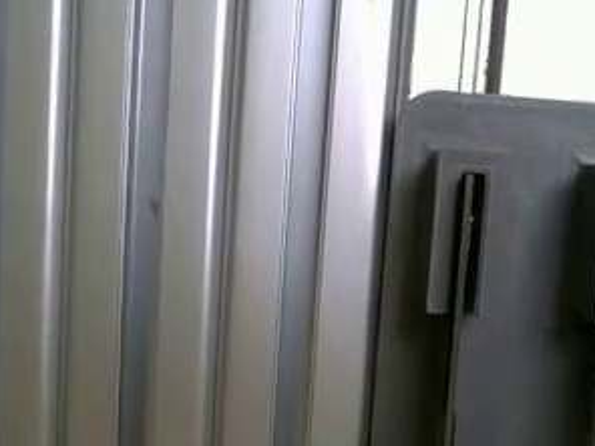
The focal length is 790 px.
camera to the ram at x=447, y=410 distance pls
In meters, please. It's roughly 0.166 m from the lens.
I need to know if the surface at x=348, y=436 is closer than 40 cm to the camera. Yep.
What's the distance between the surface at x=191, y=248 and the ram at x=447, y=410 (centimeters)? Estimated: 7.7 cm.
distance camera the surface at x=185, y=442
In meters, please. The camera is 0.204 m from the surface at x=185, y=442.
